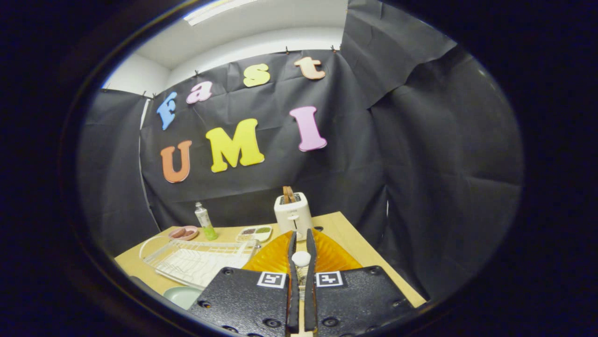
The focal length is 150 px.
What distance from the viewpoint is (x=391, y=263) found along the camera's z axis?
74.7cm

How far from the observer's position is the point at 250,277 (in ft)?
0.190

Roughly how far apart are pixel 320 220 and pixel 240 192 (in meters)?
0.490

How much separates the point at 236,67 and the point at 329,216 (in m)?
1.396

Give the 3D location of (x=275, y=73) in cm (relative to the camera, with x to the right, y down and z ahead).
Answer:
(-20.8, -85.9, 88.3)

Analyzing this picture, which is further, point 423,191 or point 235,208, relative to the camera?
point 235,208

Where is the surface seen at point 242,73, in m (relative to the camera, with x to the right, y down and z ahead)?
(-0.471, -0.872, 0.838)

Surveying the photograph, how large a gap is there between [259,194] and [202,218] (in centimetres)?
37.1

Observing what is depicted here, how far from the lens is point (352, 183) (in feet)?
2.886

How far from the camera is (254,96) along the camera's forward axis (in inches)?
33.83

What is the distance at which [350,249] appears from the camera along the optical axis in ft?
1.241

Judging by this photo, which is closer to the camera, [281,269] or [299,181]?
[281,269]

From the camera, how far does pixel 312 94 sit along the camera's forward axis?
2.925 ft

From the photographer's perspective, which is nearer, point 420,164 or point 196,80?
point 420,164

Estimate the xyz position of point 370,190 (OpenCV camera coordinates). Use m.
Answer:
(0.420, 0.130, 0.868)

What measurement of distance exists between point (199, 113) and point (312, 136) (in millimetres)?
824

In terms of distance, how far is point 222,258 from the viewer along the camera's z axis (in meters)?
0.367

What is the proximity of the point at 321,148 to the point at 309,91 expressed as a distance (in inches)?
19.16

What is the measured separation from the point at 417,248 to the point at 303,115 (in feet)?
3.699

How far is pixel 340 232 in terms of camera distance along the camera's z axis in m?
0.513

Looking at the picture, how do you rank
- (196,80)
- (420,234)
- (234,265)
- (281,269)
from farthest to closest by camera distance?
(196,80), (420,234), (234,265), (281,269)

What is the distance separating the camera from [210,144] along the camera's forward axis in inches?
31.82

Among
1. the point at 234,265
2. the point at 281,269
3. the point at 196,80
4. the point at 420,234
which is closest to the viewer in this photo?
the point at 281,269
